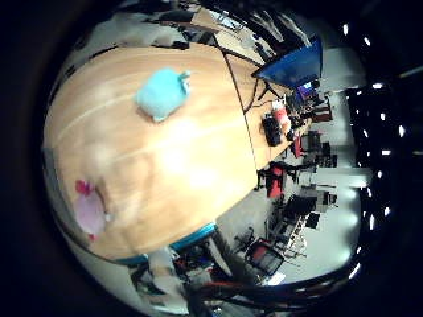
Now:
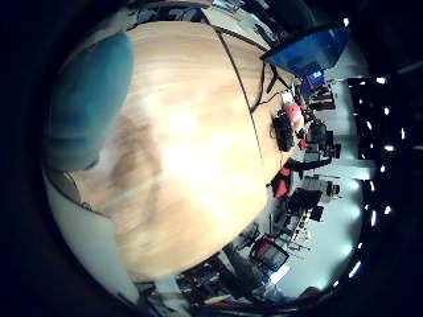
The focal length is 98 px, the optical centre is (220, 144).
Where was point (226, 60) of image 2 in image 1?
[227, 75]
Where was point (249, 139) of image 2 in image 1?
[241, 127]
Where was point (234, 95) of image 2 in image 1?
[232, 99]
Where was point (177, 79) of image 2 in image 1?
[200, 86]
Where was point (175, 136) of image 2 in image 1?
[197, 116]
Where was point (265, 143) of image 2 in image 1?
[255, 137]
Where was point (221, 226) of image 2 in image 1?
[219, 189]
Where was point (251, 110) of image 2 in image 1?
[244, 111]
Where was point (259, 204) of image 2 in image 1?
[249, 182]
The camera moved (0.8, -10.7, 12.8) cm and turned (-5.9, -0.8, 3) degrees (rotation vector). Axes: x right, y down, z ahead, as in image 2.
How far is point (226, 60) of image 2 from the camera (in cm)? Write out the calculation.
In image 1: (227, 75)
Lens distortion: too large to triangulate
Depth by eye: about 24.3 cm
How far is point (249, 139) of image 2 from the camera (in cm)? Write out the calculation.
In image 1: (241, 127)
Lens distortion: small
Without the rotation = (241, 127) rotated by (5.9, 0.8, -3) degrees = (242, 115)
Shift in y = 115 - 139 = -24 px
Pixels from centre = 115 - 144 = -29 px
Depth = (focal length * move down - pixels from centre * move ahead) / shift = (98 * (-10.7) - (-29) * 12.8) / (-24) = (-1048.6 - (-371.2)) / (-24) = -677.4 / (-24) = 28.2 cm
